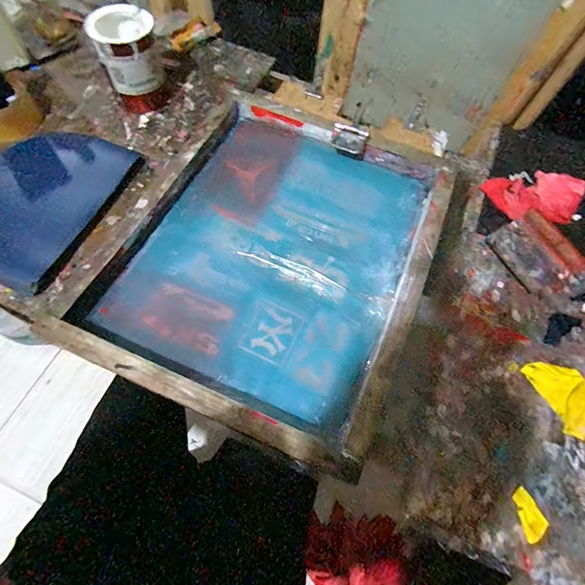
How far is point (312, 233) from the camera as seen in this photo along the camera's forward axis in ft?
1.95

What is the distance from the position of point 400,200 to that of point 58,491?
70.2 cm

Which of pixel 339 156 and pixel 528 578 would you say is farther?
pixel 339 156

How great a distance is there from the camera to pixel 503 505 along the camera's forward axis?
0.45 meters

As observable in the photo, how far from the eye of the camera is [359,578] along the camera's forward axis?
0.87m

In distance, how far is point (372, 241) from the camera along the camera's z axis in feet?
1.98

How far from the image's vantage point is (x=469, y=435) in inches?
19.13

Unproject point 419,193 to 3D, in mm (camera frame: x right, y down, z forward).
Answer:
(232, -182, 652)

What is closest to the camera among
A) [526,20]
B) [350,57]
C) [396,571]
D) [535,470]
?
[535,470]

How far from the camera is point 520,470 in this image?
0.47 meters

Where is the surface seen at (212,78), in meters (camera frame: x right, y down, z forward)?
(-0.174, -0.464, 0.750)

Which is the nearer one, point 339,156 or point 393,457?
point 393,457

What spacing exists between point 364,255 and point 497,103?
447mm

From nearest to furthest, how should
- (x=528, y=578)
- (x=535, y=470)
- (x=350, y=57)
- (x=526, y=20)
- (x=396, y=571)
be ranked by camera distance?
(x=528, y=578)
(x=535, y=470)
(x=526, y=20)
(x=350, y=57)
(x=396, y=571)

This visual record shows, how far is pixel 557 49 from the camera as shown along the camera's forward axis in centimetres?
61.6

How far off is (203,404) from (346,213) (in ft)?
1.28

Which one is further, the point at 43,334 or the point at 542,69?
the point at 542,69

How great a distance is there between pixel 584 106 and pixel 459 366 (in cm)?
67.5

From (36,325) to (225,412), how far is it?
284mm

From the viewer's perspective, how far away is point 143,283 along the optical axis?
0.52m

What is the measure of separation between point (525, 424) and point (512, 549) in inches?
6.00

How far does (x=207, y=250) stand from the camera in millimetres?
553

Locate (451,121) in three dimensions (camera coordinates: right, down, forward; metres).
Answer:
(0.344, -0.374, 0.773)
